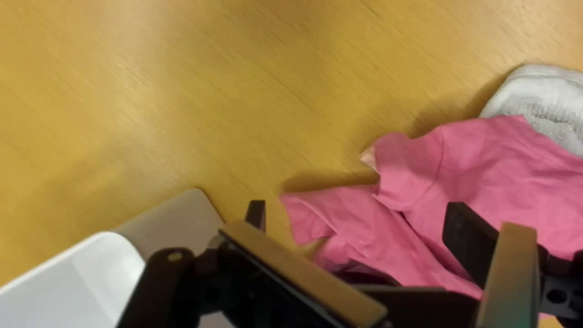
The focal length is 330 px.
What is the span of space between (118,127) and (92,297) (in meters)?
0.28

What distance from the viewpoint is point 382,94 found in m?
0.36

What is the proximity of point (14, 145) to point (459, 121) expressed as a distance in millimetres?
596

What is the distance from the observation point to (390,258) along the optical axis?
359mm

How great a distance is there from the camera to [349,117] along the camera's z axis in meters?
0.38

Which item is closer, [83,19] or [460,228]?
[460,228]

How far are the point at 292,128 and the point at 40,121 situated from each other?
362 millimetres

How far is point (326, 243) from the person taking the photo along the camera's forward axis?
0.41m

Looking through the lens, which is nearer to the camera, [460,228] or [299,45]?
[460,228]

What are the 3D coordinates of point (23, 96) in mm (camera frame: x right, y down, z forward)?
(-373, -96, 465)

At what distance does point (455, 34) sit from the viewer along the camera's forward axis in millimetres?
334

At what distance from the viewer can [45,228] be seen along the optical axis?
1.733 ft

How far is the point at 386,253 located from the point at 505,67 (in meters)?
0.22

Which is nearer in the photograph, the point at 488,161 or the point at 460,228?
the point at 460,228

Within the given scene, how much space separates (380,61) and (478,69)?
9.7 cm

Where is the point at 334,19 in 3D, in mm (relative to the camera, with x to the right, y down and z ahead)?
(44, -155, 353)

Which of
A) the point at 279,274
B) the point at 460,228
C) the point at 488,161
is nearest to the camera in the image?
the point at 279,274

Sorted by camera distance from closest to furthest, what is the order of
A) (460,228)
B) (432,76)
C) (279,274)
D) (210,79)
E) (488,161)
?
(279,274) < (460,228) < (488,161) < (432,76) < (210,79)

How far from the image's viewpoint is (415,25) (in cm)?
33.9

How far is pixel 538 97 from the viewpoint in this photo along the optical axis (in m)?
0.33

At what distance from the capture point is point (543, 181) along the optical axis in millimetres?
271

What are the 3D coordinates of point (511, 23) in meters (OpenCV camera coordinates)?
(0.210, -0.138, 0.322)

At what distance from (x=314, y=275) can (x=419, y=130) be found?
1.039 feet
